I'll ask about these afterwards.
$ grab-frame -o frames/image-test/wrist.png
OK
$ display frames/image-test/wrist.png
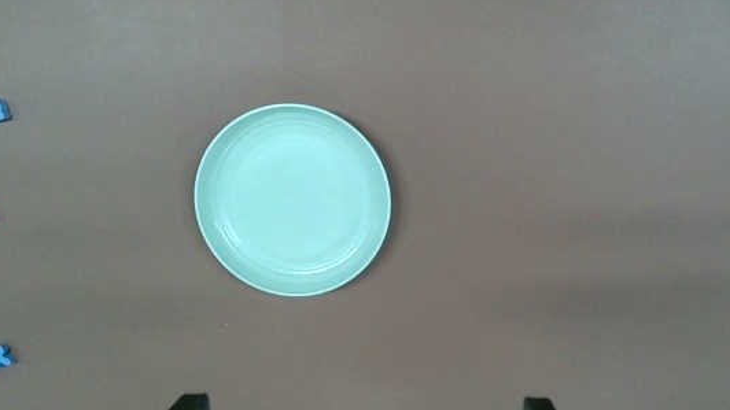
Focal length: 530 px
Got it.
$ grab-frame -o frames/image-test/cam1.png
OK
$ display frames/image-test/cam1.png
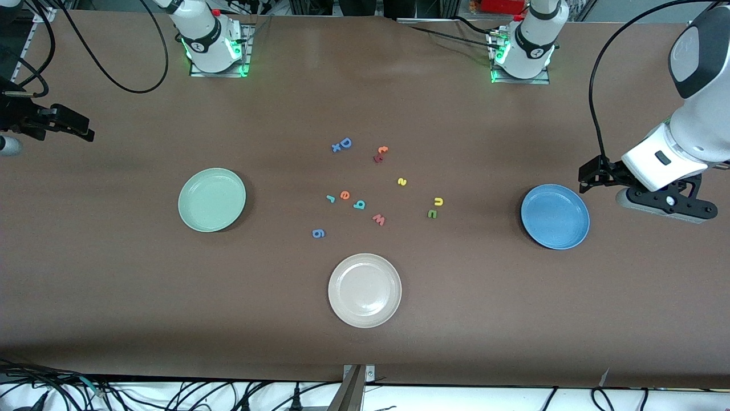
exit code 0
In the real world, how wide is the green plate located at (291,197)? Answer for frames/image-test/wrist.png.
about 20.1 cm
